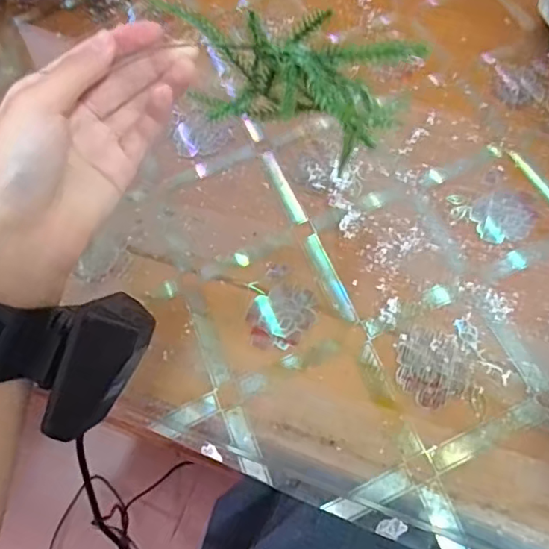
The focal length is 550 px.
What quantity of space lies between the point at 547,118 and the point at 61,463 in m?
0.744

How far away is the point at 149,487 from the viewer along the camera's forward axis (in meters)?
0.814

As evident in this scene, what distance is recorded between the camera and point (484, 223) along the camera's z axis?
36.2 centimetres

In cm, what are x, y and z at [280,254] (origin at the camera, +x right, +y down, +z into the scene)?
(0.4, -1.3, 36.1)

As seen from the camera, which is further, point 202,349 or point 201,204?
point 201,204

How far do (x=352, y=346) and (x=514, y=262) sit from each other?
11.6 cm

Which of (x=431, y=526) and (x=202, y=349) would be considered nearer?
(x=431, y=526)

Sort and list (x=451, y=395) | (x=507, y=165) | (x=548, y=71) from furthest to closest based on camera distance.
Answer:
(x=548, y=71) → (x=507, y=165) → (x=451, y=395)

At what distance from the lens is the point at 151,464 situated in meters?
0.830

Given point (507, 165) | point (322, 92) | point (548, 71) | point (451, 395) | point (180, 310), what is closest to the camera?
point (322, 92)

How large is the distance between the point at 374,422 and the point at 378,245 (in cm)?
11.3

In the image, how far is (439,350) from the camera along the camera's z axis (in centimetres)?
31.6

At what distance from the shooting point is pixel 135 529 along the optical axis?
758 mm

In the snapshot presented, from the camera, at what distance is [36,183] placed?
234 millimetres

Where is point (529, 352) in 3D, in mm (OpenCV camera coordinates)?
(146, 45, 310)

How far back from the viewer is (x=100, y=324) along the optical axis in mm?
236

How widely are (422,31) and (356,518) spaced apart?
379mm

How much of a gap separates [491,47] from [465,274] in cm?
21.7

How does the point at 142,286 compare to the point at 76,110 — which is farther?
the point at 142,286

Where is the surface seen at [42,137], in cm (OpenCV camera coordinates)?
(-9.8, -5.8, 23.5)

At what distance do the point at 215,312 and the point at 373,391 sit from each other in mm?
108

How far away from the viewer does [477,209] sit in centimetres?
36.6

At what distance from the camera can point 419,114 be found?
40.6 centimetres
